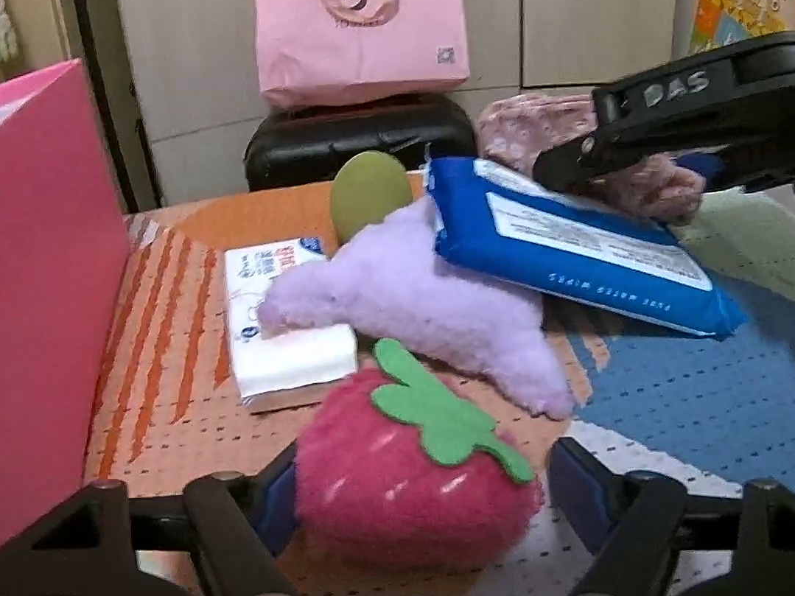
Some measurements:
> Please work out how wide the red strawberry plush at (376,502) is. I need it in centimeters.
The red strawberry plush at (376,502): about 5.9 cm.
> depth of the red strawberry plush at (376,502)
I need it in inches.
It's about 4.8 in away.
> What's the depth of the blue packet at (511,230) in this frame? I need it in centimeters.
That's 17.8 cm.
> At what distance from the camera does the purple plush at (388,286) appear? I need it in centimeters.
The camera is 17.6 cm from the purple plush at (388,286).
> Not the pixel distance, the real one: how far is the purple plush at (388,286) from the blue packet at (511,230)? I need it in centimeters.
Just about 4.4 cm.
